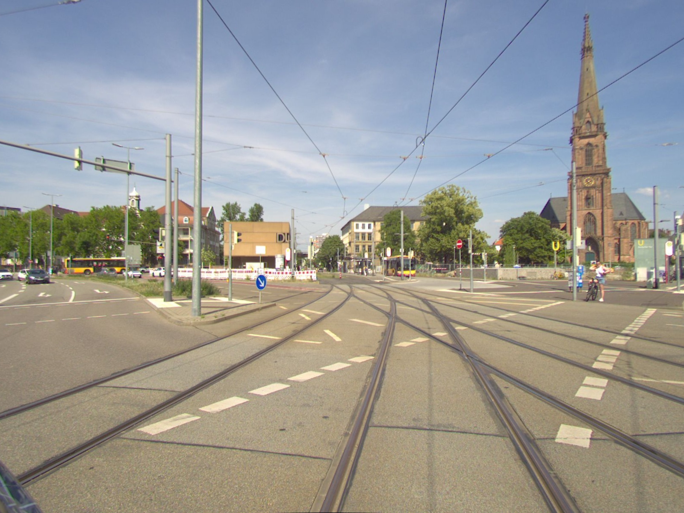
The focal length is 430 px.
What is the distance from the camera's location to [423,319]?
13.7m

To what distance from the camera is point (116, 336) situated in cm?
1035

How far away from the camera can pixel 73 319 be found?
1441 cm

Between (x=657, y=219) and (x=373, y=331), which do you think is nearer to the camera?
(x=373, y=331)

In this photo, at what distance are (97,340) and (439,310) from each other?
11768 millimetres

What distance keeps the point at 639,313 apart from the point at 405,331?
33.0 feet

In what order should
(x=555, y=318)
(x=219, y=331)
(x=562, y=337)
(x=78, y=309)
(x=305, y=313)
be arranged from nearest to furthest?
(x=562, y=337) → (x=219, y=331) → (x=555, y=318) → (x=305, y=313) → (x=78, y=309)

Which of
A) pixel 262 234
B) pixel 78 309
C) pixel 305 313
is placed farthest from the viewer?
pixel 262 234

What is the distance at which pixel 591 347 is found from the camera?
8.79 m

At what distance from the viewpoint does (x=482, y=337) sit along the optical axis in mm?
9970

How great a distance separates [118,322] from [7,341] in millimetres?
3444

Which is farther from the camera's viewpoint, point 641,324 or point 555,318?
point 555,318

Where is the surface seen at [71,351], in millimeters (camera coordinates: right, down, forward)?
(-5576, 1895, 8662)

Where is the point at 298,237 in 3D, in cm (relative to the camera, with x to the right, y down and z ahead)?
(-448, -182, 4319)

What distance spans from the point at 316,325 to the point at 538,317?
7.53 metres

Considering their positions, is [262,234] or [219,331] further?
[262,234]

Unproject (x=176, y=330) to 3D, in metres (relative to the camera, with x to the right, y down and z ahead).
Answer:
(-4.34, 1.89, 11.08)

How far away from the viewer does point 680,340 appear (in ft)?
31.9

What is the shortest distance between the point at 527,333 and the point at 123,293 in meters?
26.4

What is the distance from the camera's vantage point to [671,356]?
25.4ft

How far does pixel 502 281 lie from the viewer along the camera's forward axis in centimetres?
5059

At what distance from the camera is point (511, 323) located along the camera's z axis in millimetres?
12742

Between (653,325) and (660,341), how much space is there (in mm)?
3285
